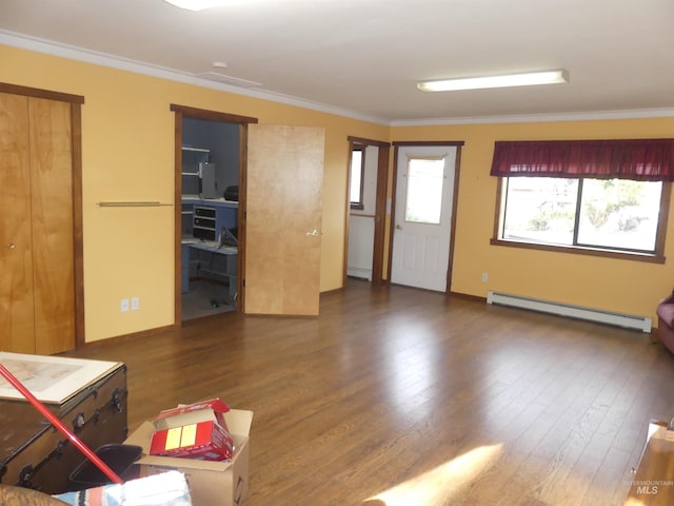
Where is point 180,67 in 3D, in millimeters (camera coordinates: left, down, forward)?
(1359, -1607, 4312)

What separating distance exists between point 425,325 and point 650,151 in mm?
2986

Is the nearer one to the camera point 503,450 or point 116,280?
point 503,450

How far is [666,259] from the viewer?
528 cm

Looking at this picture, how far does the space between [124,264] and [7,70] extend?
5.52 feet

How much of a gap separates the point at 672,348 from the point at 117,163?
5.17 metres

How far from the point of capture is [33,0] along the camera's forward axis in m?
2.75

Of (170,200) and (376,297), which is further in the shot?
(376,297)

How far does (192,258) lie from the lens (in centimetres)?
699

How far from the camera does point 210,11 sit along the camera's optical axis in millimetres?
2811

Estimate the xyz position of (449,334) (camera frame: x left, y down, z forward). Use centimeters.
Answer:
(-114, 83, 502)

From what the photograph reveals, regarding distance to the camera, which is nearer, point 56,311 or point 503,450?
point 503,450

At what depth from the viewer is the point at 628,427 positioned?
124 inches

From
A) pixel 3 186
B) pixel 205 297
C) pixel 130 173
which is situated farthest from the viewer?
pixel 205 297

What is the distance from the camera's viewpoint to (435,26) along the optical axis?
2908 mm

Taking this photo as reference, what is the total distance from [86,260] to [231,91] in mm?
2153

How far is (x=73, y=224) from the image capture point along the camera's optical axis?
3.95 meters

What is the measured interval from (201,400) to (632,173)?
4898mm

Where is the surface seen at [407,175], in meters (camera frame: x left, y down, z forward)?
(-1.01, -1.11, 7.14)

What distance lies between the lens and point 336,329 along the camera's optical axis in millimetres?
5023

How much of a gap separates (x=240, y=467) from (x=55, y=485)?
66 centimetres

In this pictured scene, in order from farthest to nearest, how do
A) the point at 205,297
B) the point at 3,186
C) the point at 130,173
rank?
the point at 205,297, the point at 130,173, the point at 3,186

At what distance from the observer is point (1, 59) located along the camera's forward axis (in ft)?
11.3
